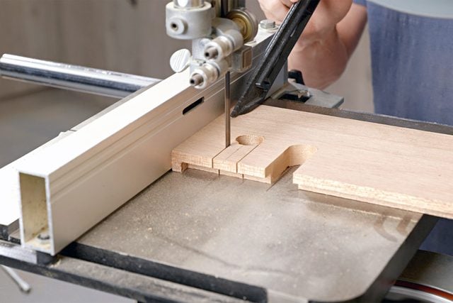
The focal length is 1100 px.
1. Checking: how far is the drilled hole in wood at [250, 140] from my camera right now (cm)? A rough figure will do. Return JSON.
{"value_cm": 100}
